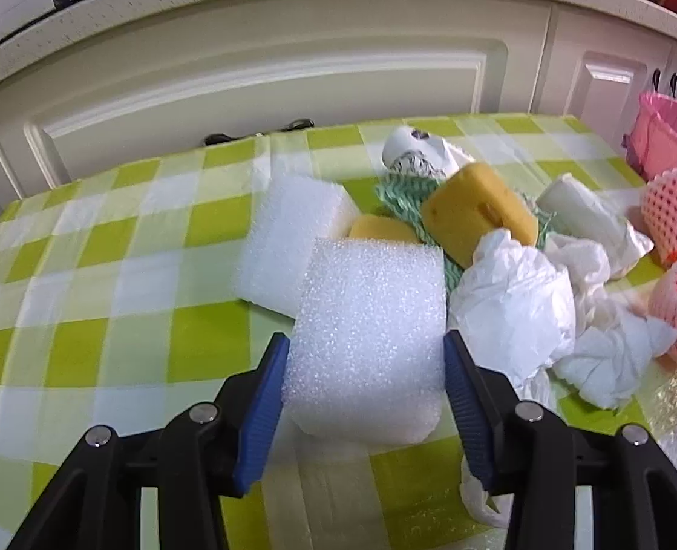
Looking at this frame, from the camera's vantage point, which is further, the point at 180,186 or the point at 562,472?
the point at 180,186

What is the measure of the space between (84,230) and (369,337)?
33.0cm

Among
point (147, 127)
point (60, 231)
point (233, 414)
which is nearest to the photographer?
point (233, 414)

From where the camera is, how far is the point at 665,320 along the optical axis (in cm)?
16.1

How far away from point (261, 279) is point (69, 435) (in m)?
0.172

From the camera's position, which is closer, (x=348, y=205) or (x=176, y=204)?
(x=348, y=205)

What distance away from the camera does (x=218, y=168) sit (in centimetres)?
35.1

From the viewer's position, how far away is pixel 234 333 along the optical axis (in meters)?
0.229

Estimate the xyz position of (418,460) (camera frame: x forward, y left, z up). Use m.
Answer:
(0.172, -0.039, -0.096)

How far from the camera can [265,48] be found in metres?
0.332

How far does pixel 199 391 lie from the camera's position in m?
0.204

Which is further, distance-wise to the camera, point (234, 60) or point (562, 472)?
point (234, 60)

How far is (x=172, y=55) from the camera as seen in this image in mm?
314

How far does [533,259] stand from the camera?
0.559 ft

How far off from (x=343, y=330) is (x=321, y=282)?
0.068 feet

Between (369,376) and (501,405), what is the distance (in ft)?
0.151

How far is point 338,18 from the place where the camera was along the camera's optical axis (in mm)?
316

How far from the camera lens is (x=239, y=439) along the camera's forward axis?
0.237 ft

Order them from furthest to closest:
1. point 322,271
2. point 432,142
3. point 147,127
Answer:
point 147,127 > point 432,142 > point 322,271

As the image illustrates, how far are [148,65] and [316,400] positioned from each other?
384 mm

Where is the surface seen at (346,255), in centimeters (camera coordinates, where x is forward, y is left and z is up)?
(14.2, -0.3, 0.7)

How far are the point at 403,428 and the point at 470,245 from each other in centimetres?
13.1

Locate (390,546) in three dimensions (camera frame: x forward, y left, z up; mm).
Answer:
(144, -22, -132)
